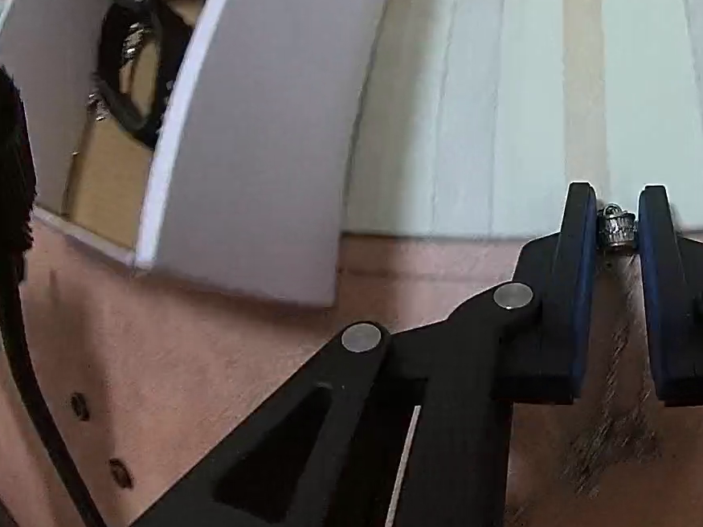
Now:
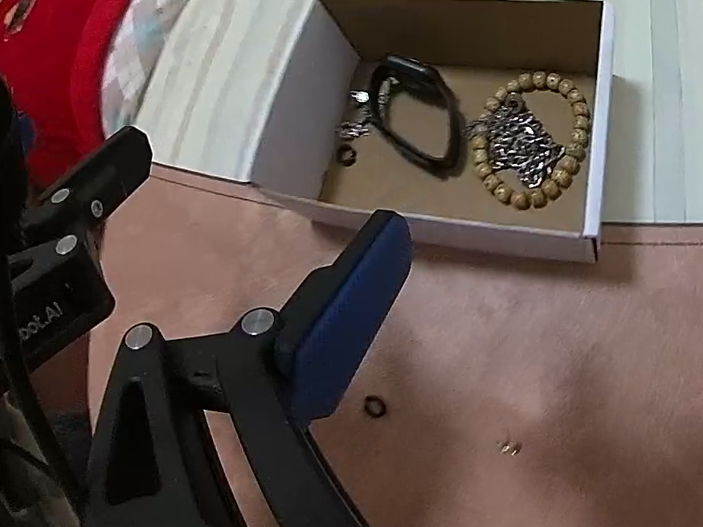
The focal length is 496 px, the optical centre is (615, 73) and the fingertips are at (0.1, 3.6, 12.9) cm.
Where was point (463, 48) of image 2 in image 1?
out of view
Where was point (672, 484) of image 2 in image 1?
out of view
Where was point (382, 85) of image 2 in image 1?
[130, 33]
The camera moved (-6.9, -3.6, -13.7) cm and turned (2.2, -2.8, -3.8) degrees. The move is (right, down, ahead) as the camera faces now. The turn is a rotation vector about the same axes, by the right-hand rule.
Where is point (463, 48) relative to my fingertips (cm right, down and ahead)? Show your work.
In image 1: out of view, so can't triangulate
Depth: about 29.2 cm
Right of the camera: about -9.3 cm
Down from the camera: about -1.5 cm
From the fingertips = (right, down, depth) - fingertips = (-9.3, -1.5, 29.2) - (0.1, 3.6, 12.9) = (-9.4, -5.1, 16.3) cm
Between the fingers? no
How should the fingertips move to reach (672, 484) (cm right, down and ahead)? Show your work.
In image 1: out of view, so can't triangulate
Depth: about 18.8 cm
Right of the camera: about 2.9 cm
Down from the camera: about 21.1 cm
From the fingertips = (right, down, depth) - fingertips = (2.9, 21.1, 18.8) - (0.1, 3.6, 12.9) = (2.8, 17.5, 5.9) cm
Between the fingers? no
